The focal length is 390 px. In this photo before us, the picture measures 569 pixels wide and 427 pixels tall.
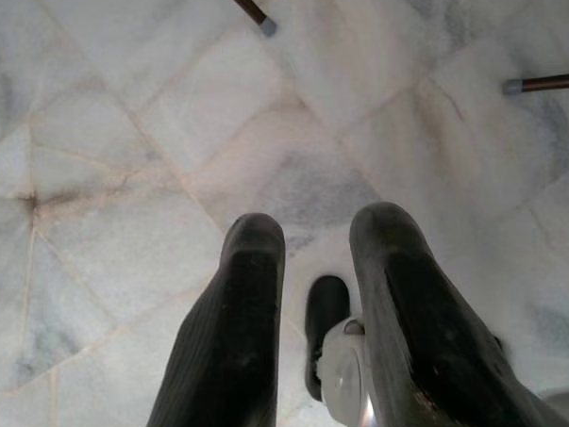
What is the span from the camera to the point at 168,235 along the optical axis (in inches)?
25.79

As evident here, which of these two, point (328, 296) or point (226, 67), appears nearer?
point (328, 296)

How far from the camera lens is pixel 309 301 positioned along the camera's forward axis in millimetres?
625

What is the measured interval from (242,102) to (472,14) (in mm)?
450

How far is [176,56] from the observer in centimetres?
68.0

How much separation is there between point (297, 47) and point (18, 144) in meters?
0.517

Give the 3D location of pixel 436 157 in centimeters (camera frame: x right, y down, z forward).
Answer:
(26.5, -9.7, 65.9)

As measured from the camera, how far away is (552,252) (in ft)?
2.111

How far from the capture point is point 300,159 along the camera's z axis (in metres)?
0.661

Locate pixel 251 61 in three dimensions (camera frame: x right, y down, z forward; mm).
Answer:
(-58, -269, 677)

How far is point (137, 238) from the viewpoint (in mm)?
656

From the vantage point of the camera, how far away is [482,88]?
26.41 inches

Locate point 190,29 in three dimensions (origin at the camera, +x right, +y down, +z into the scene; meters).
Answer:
(-0.168, -0.329, 0.684)

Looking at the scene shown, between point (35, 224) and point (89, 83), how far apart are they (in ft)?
0.863

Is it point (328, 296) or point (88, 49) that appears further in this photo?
point (88, 49)

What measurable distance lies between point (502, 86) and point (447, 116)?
118 mm

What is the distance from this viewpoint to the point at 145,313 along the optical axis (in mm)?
645

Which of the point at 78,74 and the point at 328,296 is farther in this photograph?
the point at 78,74

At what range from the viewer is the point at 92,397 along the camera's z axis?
635 millimetres

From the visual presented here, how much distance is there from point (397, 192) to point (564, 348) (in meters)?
0.387

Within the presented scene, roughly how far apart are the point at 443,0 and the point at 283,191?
458 mm
